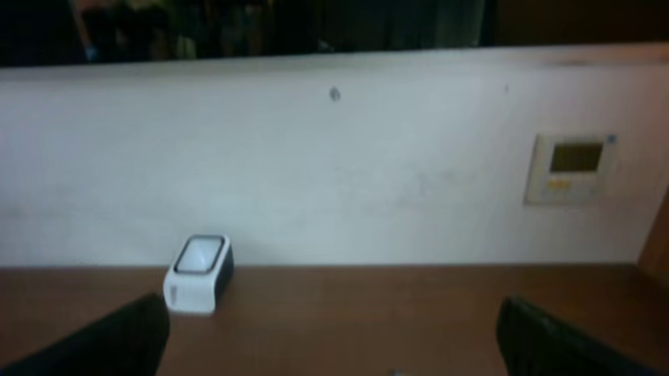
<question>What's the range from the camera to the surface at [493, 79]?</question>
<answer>Around 53.8 cm.</answer>
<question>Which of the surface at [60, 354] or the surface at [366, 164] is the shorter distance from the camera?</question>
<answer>The surface at [60, 354].</answer>
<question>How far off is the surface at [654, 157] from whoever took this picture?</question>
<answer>Around 57.2 cm.</answer>
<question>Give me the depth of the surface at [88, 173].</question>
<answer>Around 63.5 cm.</answer>
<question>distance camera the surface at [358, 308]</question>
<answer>Around 56.8 cm.</answer>
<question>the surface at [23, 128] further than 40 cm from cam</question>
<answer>Yes.</answer>
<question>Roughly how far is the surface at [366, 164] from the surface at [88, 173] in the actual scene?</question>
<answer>Around 52.2 cm.</answer>
